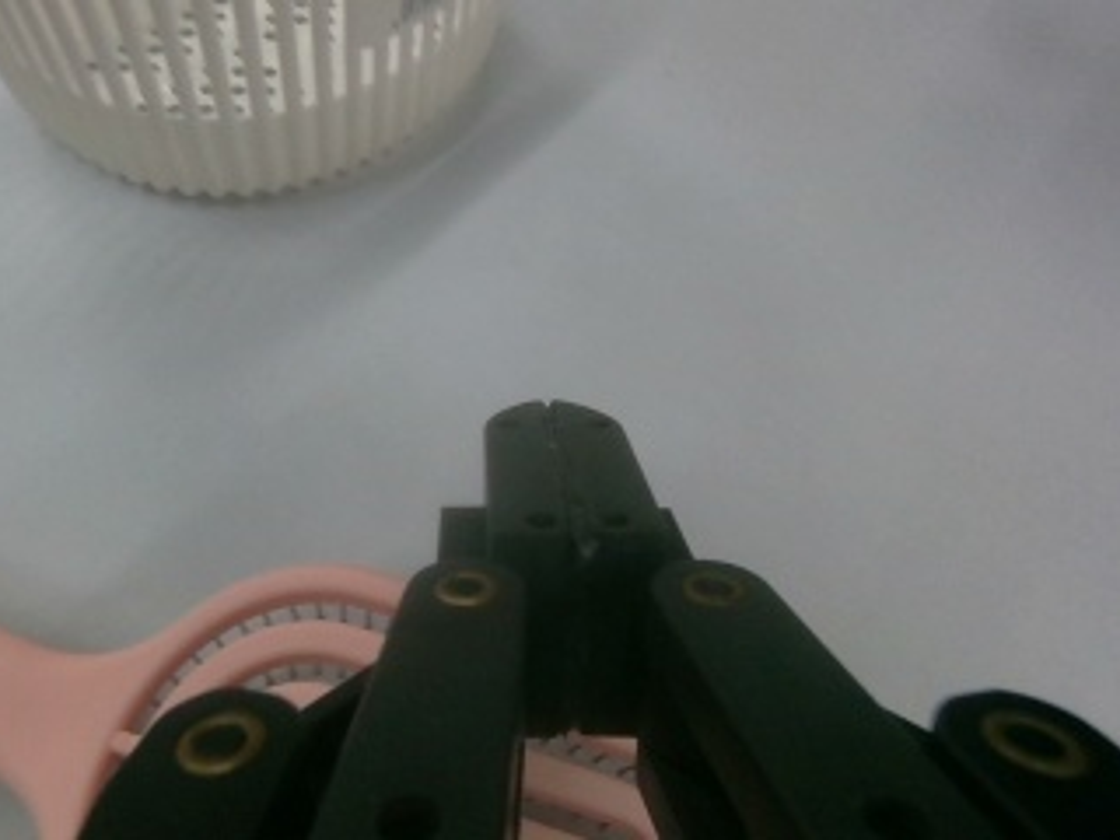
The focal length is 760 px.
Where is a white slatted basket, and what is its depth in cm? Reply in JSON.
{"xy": [222, 96], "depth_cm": 17.0}
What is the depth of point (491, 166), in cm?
22.3
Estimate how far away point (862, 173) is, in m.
0.24
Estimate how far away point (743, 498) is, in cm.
18.3
